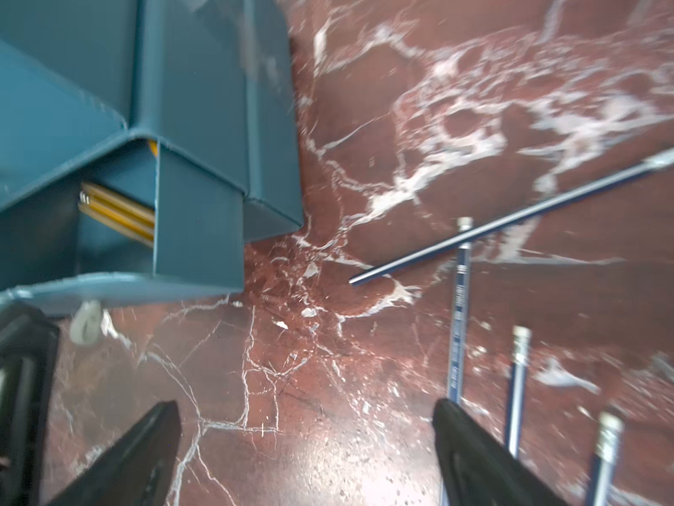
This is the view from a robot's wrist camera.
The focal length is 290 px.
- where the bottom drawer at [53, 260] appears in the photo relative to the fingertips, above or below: above
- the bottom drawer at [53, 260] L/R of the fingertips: left
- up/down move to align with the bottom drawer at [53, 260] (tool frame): 2.1 cm down
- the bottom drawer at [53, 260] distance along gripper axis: 13.9 cm
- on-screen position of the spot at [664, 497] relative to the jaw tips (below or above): below
